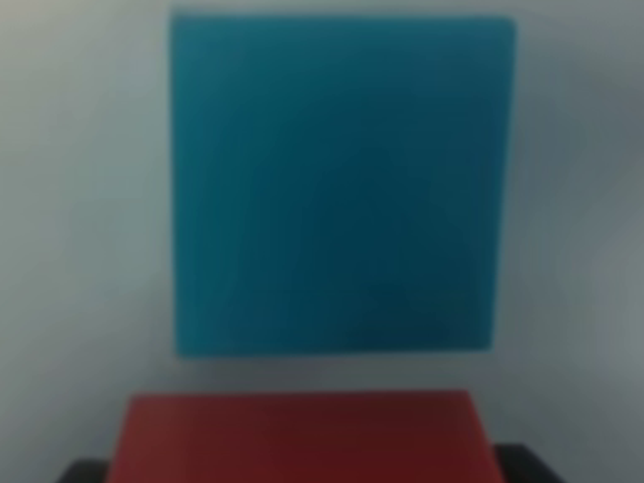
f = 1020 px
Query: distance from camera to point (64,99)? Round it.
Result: 15 centimetres
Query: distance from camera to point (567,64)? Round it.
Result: 17 centimetres
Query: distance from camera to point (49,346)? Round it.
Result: 16 centimetres
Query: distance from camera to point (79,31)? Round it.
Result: 15 centimetres
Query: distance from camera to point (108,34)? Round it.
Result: 15 centimetres
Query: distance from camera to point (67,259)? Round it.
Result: 16 centimetres
